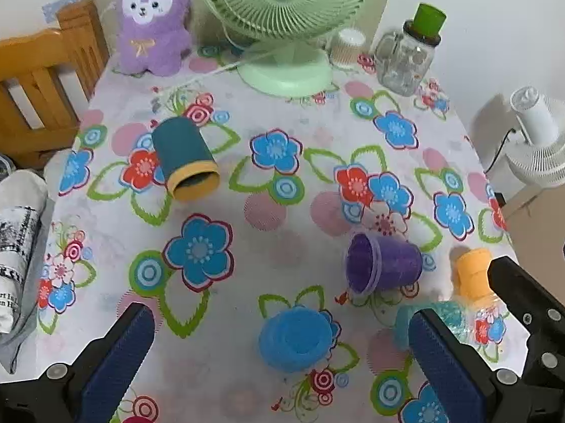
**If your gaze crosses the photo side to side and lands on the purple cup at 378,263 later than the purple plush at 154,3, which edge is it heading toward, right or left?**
right

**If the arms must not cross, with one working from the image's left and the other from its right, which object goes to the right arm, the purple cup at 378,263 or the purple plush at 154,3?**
the purple cup

